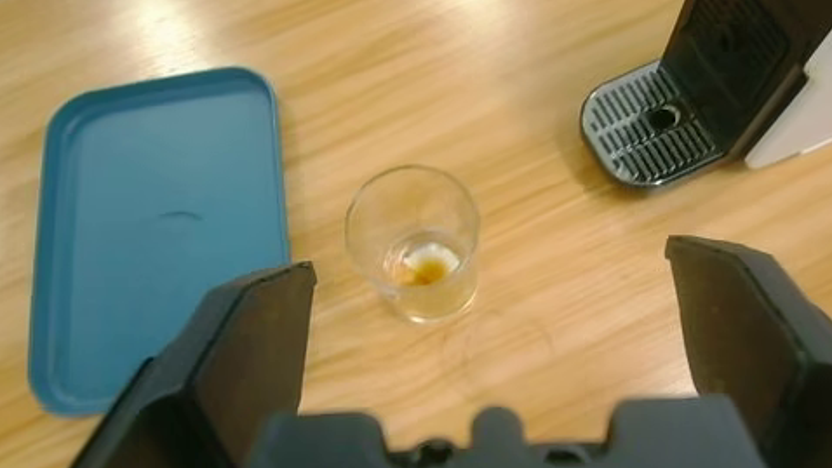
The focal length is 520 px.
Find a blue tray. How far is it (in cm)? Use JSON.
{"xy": [162, 181], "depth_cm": 36.4}
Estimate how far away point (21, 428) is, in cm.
32.2
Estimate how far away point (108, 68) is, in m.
0.392
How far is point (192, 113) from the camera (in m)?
0.377
